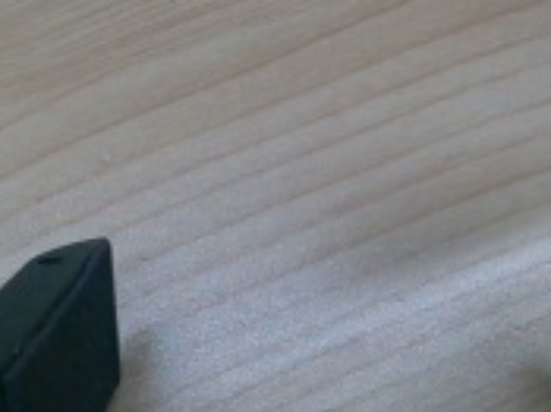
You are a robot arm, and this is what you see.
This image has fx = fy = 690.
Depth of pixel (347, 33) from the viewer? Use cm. The camera is 14.4 centimetres from pixel (347, 33).
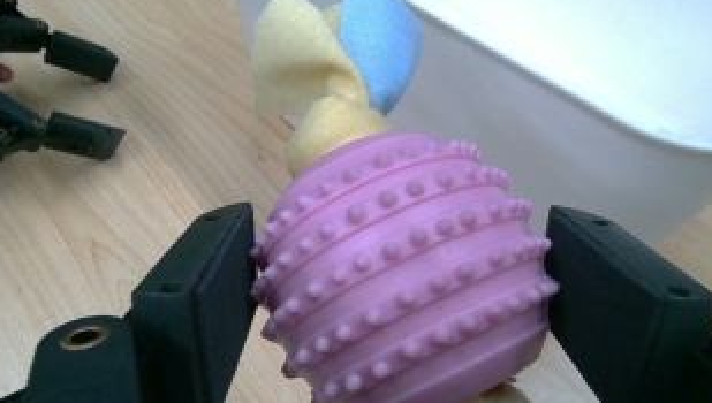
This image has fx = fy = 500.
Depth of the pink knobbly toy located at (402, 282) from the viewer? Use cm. The camera is 7.8 centimetres from the pink knobbly toy located at (402, 282).
